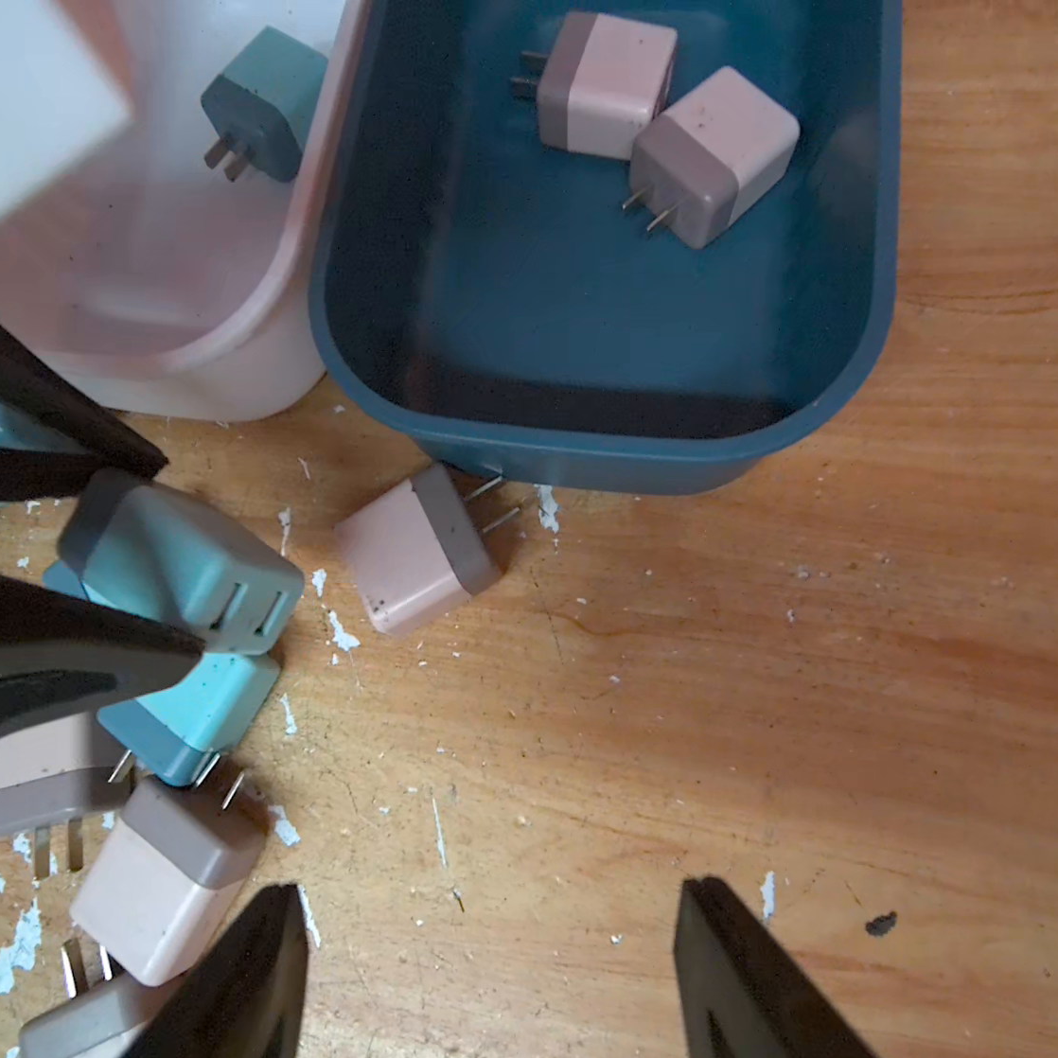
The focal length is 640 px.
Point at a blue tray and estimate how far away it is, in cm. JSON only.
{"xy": [569, 352], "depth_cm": 24.7}
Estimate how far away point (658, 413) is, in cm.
23.5
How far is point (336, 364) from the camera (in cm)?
18.7
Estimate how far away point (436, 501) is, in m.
0.21
